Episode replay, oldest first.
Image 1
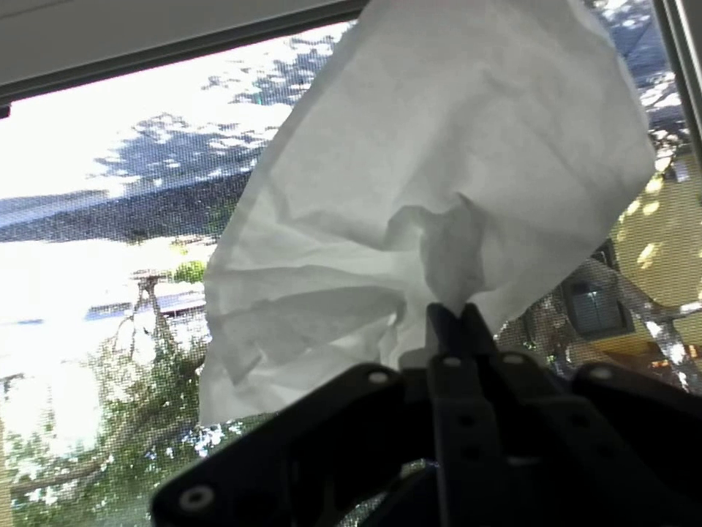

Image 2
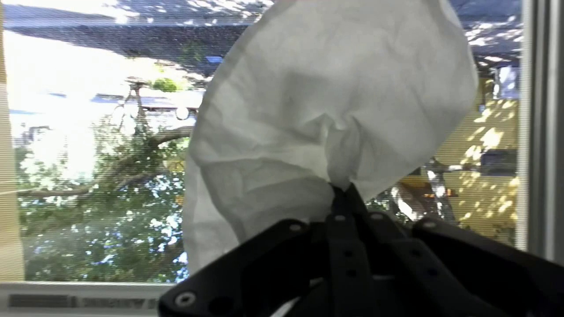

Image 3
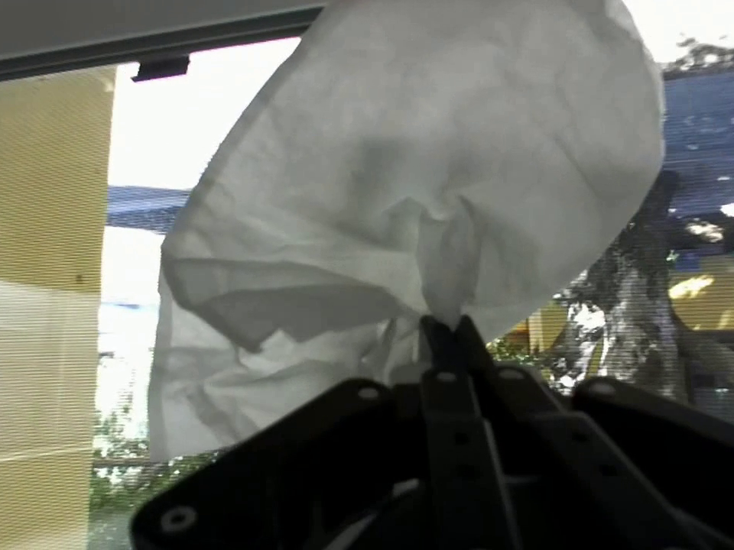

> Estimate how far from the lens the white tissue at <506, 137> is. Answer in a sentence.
The camera sees the white tissue at <506, 137> at a depth of 159 mm.
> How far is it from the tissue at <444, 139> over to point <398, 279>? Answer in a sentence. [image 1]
The tissue at <444, 139> and point <398, 279> sit about 45 mm from each other.
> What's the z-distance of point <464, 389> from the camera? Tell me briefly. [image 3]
Looking through the camera, point <464, 389> is about 122 mm away.
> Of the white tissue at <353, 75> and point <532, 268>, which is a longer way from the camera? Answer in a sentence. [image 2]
Ranking the white tissue at <353, 75> and point <532, 268> by depth, the farther comes out as the white tissue at <353, 75>.
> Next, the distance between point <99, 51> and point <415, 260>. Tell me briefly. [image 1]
The distance of point <99, 51> from point <415, 260> is about 198 mm.
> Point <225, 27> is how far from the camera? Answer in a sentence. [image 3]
The distance between the camera and point <225, 27> comes out to 233 mm.
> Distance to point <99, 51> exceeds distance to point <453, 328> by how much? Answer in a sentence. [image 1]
Along the optical axis, point <99, 51> lies beyond point <453, 328> by 115 mm.
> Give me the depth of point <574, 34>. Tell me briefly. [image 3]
From the lens, point <574, 34> is about 158 mm away.
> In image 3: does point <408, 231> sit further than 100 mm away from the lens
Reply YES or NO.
YES
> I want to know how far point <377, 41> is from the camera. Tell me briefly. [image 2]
The range from the camera to point <377, 41> is 158 mm.
